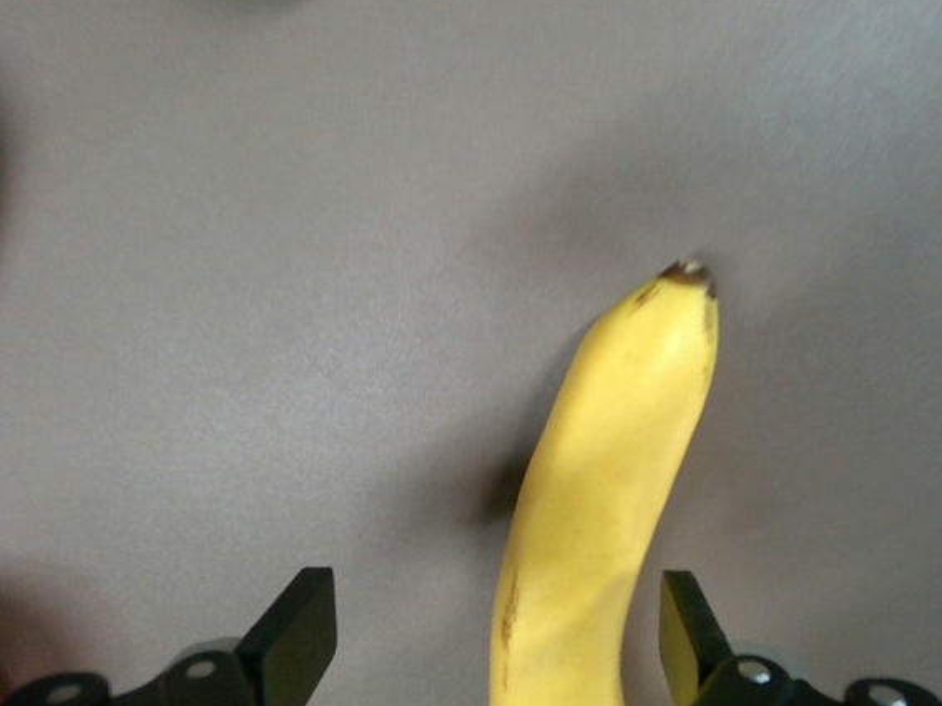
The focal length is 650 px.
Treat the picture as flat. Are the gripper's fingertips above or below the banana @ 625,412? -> below
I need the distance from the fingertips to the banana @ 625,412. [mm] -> 61 mm
